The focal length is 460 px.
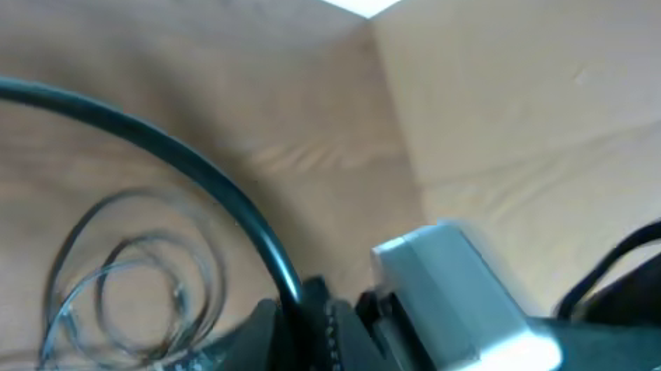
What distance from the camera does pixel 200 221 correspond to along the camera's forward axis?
536mm

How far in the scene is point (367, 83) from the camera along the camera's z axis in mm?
963

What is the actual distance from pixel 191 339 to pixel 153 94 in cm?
28.2

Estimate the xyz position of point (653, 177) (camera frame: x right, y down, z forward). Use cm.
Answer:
(52.3, -1.5, 76.3)

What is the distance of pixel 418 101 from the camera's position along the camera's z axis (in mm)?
987

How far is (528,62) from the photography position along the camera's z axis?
85.2 cm

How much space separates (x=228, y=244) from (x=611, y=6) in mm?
730

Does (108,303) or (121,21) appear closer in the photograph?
(108,303)

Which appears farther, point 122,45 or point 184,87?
point 184,87

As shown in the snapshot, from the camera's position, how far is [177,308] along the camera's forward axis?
1.588 ft

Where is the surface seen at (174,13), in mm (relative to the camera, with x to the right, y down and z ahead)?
(-207, -227, 579)

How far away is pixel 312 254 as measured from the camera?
684mm

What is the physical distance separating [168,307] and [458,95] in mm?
702

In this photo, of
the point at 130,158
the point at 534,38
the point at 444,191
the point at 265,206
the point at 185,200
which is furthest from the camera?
the point at 444,191

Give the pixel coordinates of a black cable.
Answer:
[177, 157]

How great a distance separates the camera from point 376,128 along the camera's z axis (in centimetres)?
94.1

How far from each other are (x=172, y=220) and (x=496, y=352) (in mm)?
454

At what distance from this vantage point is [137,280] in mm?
456
